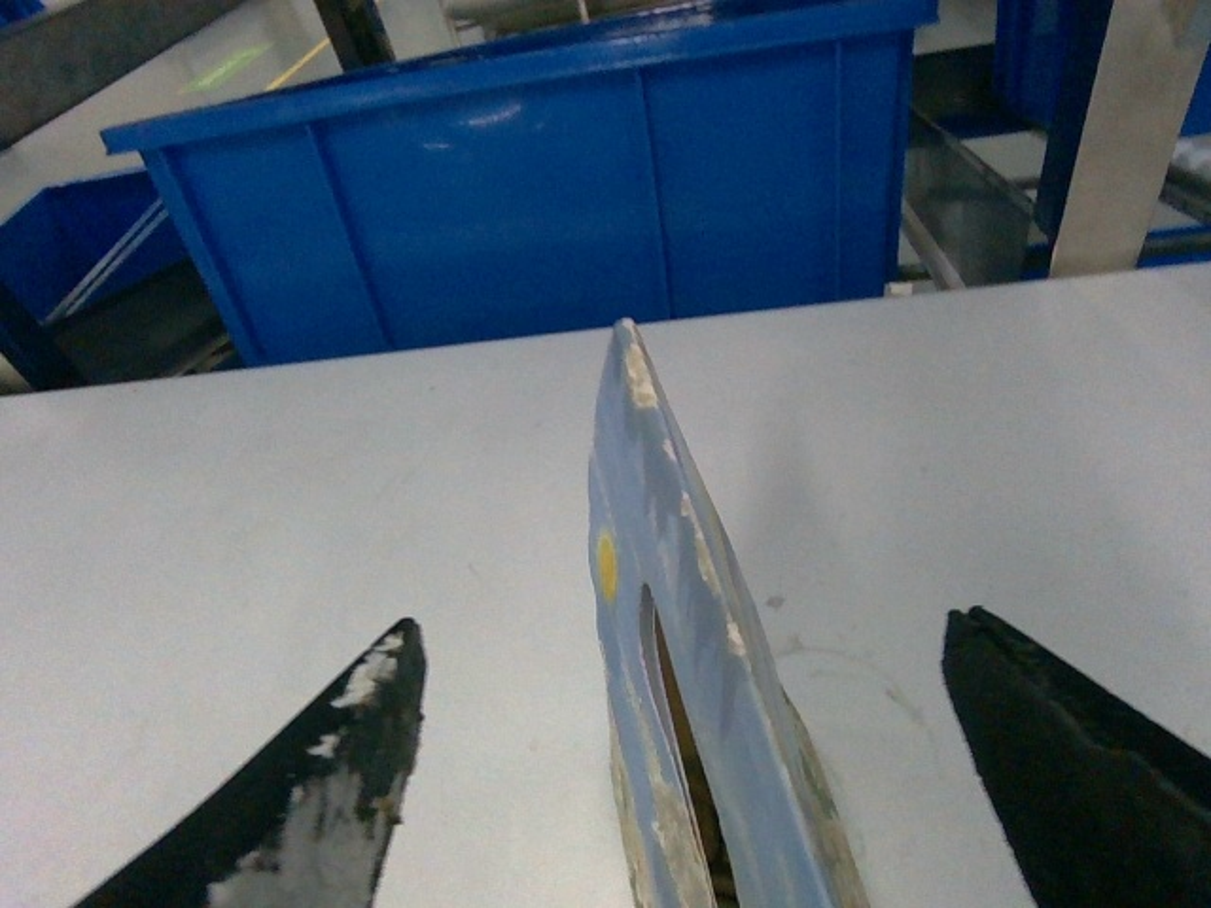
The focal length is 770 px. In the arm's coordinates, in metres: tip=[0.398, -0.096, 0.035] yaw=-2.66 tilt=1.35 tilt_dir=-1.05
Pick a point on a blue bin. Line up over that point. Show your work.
Blue bin: at (570, 180)
Going straight down, the gripper lands at: (689, 643)
Gap right in the picture ≈ -0.048 m
Gap up in the picture ≈ 0.365 m
Picture right, in the arm's axes = (cos(yaw), sin(yaw)) = (cos(-2.66), sin(-2.66)) = (-0.886, -0.463)
Picture up, in the arm's axes = (-sin(yaw), cos(yaw)) = (0.463, -0.886)
Move = gap right × picture right + gap up × picture up = -0.048 × (-0.886, -0.463) + 0.365 × (0.463, -0.886) = (0.212, -0.301) m
New position = tip + move = (0.398, -0.096) + (0.212, -0.301) = (0.610, -0.397) m
Length of the move = √(0.212² + (-0.301)²) = 0.368 m
Lined up to begin with (within 0.02 m)? 0.368 ≥ 0.02, so no
